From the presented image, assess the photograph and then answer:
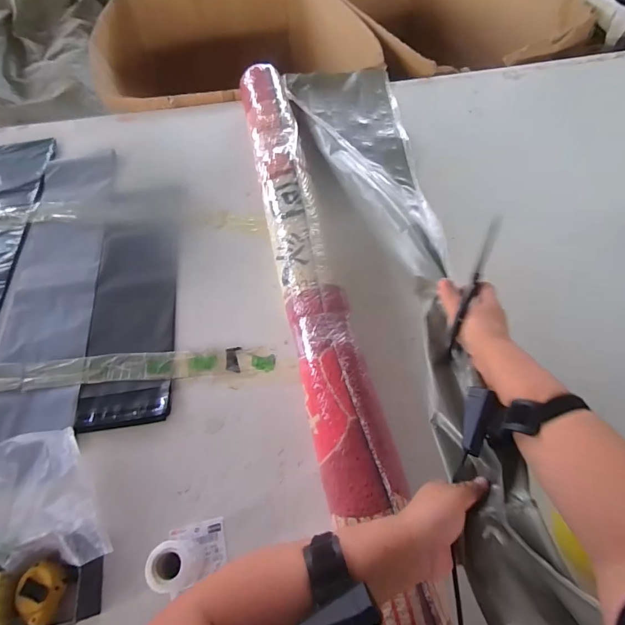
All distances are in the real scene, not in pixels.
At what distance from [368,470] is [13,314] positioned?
0.70 metres

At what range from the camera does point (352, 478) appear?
1.586 feet

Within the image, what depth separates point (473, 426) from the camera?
41.5 centimetres

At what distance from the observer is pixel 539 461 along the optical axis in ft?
1.20

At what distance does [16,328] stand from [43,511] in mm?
365

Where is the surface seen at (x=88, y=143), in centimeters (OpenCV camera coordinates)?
(-55.3, -41.7, 95.6)

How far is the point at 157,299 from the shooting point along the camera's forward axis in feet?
2.36

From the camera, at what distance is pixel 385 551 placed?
357 millimetres

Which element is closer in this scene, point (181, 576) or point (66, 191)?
point (181, 576)

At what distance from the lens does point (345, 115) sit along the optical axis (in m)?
0.97

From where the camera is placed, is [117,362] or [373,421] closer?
[373,421]

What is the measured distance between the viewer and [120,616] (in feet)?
1.65

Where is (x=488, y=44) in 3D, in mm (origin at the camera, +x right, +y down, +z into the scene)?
(714, -1091, 1576)

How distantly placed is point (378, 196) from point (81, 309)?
1.905ft

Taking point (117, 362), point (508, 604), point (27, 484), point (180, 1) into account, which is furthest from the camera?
point (180, 1)

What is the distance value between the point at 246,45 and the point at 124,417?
5.773 feet

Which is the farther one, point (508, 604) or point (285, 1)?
point (285, 1)

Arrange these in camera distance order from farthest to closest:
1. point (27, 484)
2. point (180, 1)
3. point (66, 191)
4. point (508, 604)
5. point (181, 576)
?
point (180, 1), point (66, 191), point (27, 484), point (181, 576), point (508, 604)

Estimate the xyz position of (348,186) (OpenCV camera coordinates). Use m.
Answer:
(0.070, -0.244, 0.755)

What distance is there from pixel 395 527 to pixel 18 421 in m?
0.61

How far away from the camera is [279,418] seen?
0.61 metres

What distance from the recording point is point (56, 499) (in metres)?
0.50

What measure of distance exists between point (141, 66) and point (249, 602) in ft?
5.91
